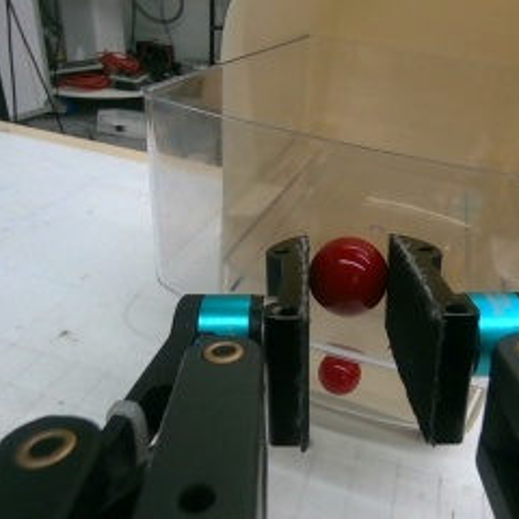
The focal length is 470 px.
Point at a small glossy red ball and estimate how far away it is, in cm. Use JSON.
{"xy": [349, 264], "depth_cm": 9.9}
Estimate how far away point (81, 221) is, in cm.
37.5
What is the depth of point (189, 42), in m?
2.949
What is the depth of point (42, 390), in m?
0.233
